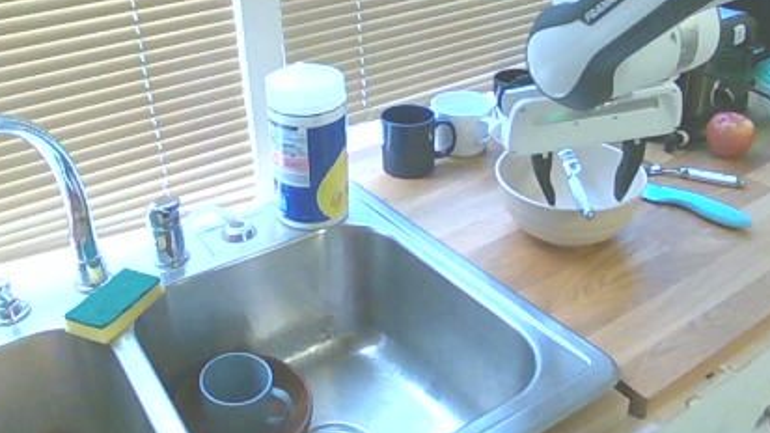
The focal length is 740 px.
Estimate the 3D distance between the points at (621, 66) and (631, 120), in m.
0.233
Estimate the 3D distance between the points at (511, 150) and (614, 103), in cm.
12.2
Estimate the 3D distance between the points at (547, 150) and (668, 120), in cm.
13.7
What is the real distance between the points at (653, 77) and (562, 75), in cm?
8.8
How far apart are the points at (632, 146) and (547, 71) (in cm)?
26.5
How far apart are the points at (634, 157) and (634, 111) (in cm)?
7.0
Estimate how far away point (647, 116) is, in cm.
82.3
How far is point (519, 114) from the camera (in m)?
0.813
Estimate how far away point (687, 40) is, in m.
0.648
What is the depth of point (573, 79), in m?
0.634
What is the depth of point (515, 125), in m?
0.821
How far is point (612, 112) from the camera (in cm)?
82.1
